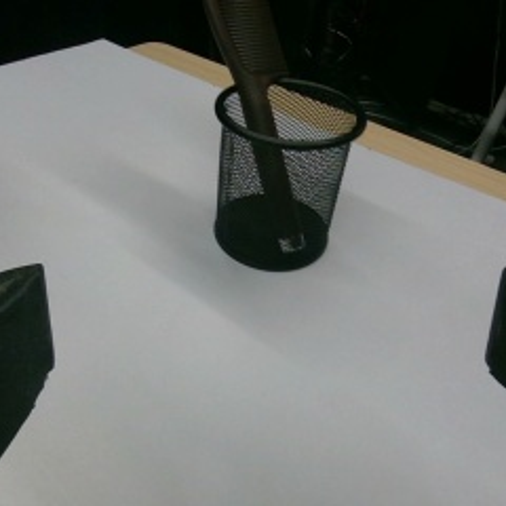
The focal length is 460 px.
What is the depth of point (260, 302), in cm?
28.8
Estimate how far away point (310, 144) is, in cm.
24.2
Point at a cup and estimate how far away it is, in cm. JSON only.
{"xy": [287, 176], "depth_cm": 25.9}
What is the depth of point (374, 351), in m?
0.266
